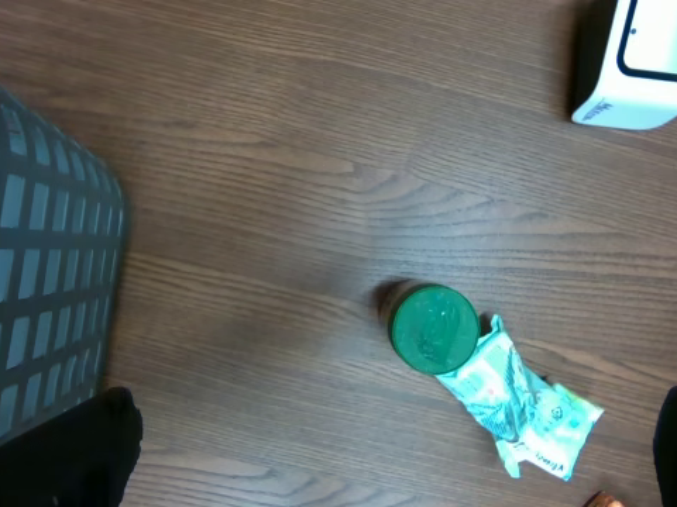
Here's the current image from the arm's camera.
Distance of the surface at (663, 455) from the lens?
8.7 centimetres

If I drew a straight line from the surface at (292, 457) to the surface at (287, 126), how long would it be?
29.8 centimetres

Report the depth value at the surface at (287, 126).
41.6 centimetres

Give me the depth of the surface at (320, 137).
41.6 centimetres

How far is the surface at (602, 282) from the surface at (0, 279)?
45.3 centimetres

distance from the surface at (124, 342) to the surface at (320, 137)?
25.1 centimetres

